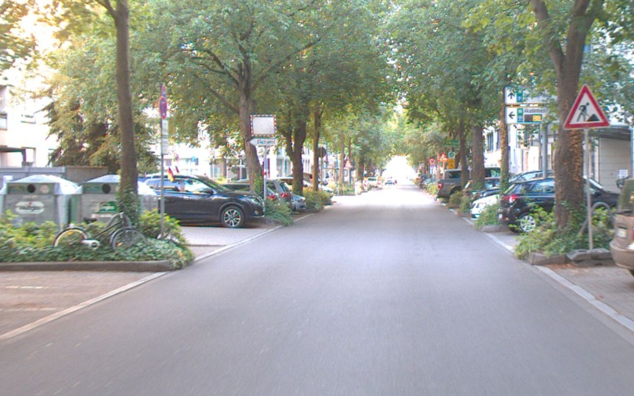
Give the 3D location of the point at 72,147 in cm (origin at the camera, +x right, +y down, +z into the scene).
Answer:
(-1200, -242, 5053)

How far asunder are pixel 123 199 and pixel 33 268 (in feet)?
6.70

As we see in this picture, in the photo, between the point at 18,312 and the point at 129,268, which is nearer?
the point at 18,312

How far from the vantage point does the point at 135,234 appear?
18.8 metres

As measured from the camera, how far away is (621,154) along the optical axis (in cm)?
4394

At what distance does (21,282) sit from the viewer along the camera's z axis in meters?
16.8

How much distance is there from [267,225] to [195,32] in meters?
7.34

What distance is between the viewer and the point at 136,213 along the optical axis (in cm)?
1909

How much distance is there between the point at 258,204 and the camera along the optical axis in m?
32.9

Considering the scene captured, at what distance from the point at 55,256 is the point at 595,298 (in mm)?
10174

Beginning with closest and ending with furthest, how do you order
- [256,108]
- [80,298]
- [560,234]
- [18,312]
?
[18,312] < [80,298] < [560,234] < [256,108]

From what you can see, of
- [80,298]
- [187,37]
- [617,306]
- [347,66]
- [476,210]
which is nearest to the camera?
[617,306]

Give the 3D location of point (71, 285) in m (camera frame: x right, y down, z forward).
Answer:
(-3.87, 1.32, 16.24)

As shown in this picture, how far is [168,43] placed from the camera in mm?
30013

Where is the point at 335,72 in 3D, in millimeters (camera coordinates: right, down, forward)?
(805, -5216, 43255)

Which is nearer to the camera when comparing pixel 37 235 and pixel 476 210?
pixel 37 235

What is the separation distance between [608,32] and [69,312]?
1050cm

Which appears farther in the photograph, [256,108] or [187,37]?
[256,108]

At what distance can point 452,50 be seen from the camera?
95.1 feet

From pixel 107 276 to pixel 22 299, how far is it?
9.80ft

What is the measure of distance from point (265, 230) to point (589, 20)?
650 inches

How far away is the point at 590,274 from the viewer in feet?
51.2

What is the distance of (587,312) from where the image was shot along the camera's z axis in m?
11.5
